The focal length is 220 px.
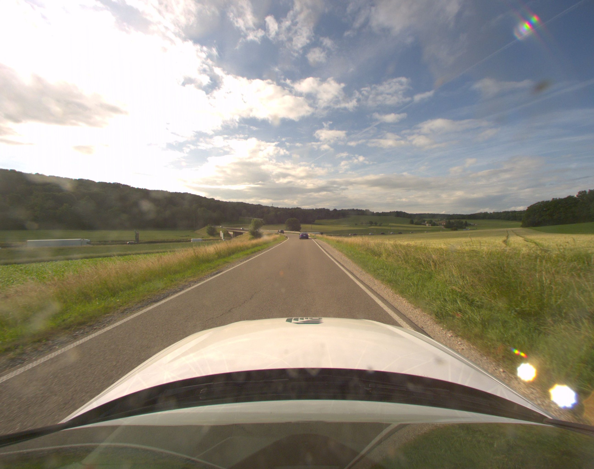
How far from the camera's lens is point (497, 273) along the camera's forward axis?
16.6ft

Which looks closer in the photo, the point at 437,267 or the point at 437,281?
the point at 437,281

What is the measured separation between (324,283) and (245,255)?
32.5ft

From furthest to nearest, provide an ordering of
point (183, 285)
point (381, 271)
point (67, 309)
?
point (381, 271)
point (183, 285)
point (67, 309)

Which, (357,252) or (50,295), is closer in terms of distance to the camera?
(50,295)

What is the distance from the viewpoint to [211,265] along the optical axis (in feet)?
34.7

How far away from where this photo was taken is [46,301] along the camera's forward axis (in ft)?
16.2

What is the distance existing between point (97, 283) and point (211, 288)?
3175mm

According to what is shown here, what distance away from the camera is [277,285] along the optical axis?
6553mm

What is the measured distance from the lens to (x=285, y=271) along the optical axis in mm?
9066

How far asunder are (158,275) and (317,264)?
21.8 feet

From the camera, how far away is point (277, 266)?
33.9 feet

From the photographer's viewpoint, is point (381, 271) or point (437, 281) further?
point (381, 271)

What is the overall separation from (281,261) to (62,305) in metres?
8.54

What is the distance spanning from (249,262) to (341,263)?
16.1 ft

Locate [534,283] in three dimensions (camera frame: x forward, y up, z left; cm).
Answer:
(384, -86, -402)

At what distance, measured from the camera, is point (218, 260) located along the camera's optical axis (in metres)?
12.7

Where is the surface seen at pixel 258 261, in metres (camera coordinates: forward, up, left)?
(12.39, -1.57, 2.36)

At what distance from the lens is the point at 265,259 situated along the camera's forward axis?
44.7ft

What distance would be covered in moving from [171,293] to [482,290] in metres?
7.36

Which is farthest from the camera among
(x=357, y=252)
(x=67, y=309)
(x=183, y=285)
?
(x=357, y=252)

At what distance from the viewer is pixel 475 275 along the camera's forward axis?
5.15 metres

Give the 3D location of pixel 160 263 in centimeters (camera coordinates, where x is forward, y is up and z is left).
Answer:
(950, -130, 600)
